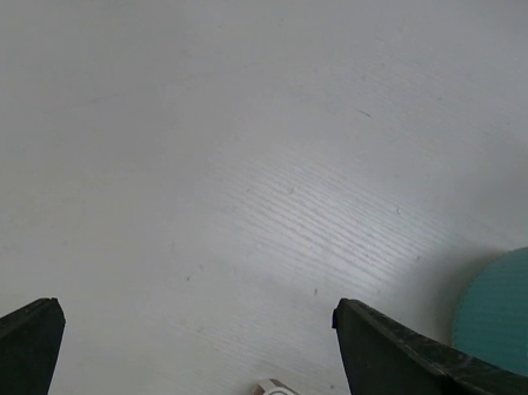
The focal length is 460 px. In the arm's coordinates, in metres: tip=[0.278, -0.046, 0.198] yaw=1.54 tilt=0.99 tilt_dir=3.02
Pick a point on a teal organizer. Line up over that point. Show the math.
Teal organizer: at (522, 314)
Going straight down, the gripper lands at: (171, 305)
Error right in the picture ≈ 0.216 m
Error up in the picture ≈ -0.006 m
Picture right, in the arm's axes = (cos(yaw), sin(yaw)) = (cos(1.54), sin(1.54)) = (0.031, 1.000)
Picture up, in the arm's axes = (-sin(yaw), cos(yaw)) = (-1.000, 0.031)
Move = error right × picture right + error up × picture up = 0.216 × (0.031, 1.000) + (-0.006) × (-1.000, 0.031) = (0.013, 0.216) m
New position = tip + move = (0.278, -0.046) + (0.013, 0.216) = (0.291, 0.170) m
Length of the move = √(0.013² + 0.216²) = 0.216 m
Lined up already (within 0.02 m)? 0.216 ≥ 0.02, so no
